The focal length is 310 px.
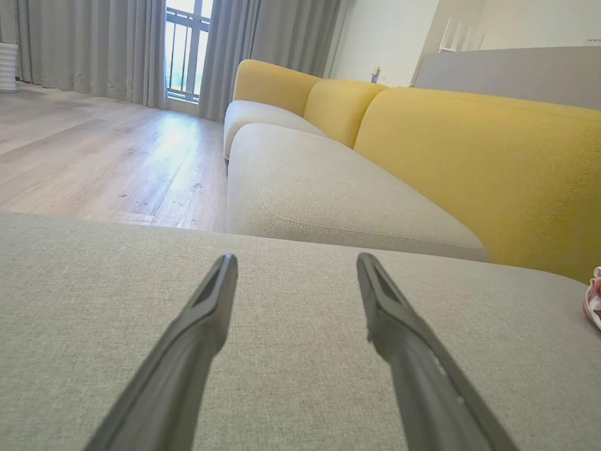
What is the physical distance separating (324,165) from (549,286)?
0.583m

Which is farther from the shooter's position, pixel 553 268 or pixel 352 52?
pixel 352 52

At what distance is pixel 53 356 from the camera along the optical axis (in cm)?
16.3

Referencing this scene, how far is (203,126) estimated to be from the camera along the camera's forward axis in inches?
114.19

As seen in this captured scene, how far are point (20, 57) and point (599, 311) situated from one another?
417.3cm

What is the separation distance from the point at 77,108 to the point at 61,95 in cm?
54.5

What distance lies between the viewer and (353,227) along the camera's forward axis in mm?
588

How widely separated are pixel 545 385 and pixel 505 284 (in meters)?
0.208

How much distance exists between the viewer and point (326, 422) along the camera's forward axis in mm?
167

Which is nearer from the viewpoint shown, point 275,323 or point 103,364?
point 103,364

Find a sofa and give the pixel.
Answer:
(333, 187)

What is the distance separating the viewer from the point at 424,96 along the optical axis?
1184mm

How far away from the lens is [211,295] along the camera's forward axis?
0.083 meters

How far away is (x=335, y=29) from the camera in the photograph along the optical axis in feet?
10.720

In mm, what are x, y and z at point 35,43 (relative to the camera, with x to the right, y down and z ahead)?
(-2465, -1703, 2744)

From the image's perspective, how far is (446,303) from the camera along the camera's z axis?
0.316 m

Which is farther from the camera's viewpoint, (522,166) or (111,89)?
(111,89)

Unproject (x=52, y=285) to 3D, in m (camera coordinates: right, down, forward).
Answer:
(-0.180, 0.044, 0.213)
